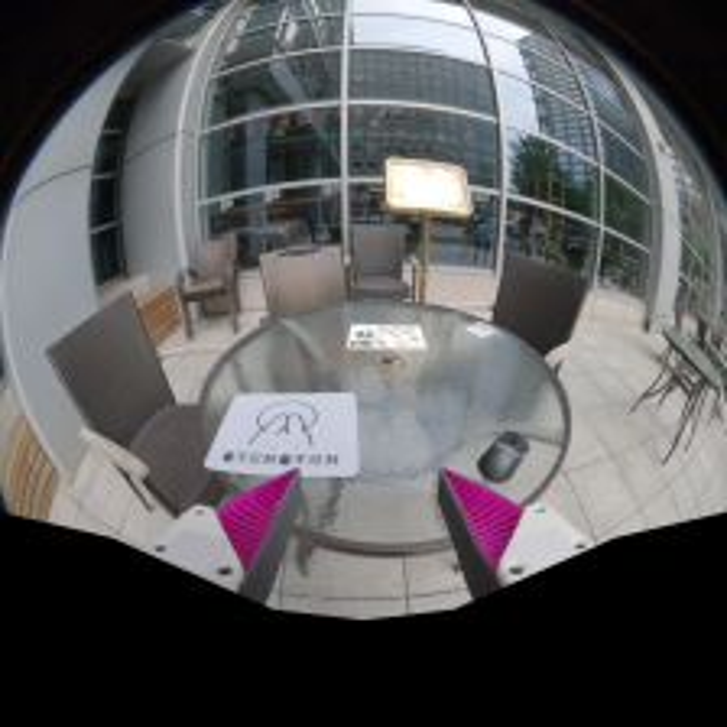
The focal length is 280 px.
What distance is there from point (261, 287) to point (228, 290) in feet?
2.199

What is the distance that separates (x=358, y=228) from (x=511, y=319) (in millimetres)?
1813

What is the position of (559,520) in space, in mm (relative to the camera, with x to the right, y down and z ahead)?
(77, 62, 77)

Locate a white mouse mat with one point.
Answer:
(287, 433)

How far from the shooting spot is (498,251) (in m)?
2.879

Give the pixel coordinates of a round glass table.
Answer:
(407, 407)

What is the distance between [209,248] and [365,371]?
2.925 metres

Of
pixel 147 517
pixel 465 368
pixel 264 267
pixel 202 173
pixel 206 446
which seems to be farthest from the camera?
pixel 202 173

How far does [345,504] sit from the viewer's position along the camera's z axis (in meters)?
0.373

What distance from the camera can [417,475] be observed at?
1.363ft

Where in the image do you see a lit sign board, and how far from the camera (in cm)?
(426,186), 117.6 cm

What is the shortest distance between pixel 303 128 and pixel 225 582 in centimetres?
354.7

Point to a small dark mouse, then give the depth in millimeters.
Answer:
[504, 459], 389 millimeters

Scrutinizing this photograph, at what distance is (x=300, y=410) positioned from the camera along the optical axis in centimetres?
54.8

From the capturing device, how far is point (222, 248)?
2667 mm

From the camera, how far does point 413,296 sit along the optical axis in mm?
2498

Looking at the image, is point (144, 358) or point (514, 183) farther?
point (514, 183)

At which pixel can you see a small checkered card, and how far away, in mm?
[384,335], 827 mm

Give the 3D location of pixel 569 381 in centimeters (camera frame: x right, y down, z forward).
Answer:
(170.9, 15.7, 190.1)

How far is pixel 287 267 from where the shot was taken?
153.8cm

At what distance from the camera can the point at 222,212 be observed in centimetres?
280.4

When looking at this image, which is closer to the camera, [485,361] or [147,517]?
[485,361]
